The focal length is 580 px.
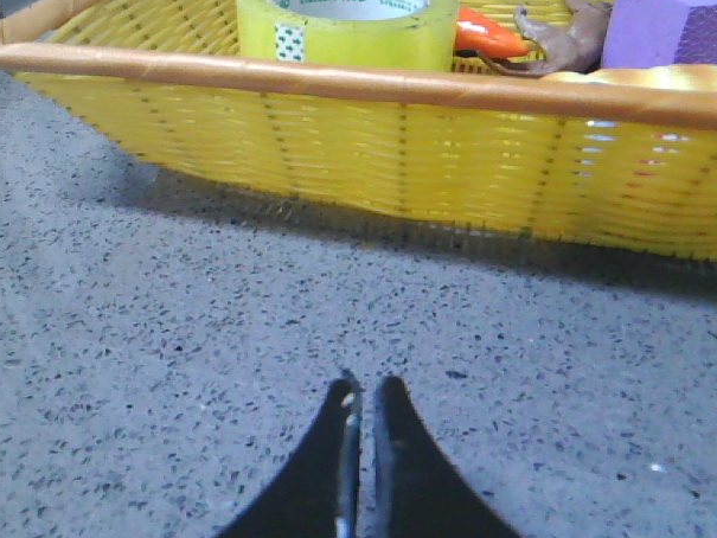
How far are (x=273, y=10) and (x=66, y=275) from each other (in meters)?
0.145

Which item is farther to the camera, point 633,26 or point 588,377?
point 633,26

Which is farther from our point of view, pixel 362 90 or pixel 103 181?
pixel 103 181

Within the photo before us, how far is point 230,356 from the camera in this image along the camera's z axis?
0.182m

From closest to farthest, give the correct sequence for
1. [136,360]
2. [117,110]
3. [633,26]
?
1. [136,360]
2. [117,110]
3. [633,26]

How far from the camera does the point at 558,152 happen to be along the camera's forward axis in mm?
173

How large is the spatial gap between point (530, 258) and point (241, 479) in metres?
0.131

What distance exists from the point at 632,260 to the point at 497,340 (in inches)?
2.82

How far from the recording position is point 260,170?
222mm

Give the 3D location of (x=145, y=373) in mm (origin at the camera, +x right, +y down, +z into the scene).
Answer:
(-64, 31, 176)

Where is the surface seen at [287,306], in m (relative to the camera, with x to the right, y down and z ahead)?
(-0.024, 0.013, 0.199)

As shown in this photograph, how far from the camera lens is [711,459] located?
15.4cm

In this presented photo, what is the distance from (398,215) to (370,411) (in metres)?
0.136

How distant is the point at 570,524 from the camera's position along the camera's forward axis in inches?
5.55

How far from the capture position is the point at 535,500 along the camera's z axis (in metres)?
0.145

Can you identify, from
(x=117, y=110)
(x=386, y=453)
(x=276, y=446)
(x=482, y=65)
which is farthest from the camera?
(x=482, y=65)

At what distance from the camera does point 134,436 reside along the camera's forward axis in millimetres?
159

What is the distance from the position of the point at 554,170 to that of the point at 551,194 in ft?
0.047

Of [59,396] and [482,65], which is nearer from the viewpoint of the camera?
[59,396]

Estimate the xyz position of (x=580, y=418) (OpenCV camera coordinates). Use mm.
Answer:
(62, 42, 164)

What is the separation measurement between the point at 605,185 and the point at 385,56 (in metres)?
0.119

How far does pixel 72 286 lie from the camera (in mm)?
206

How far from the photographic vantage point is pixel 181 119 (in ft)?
0.668
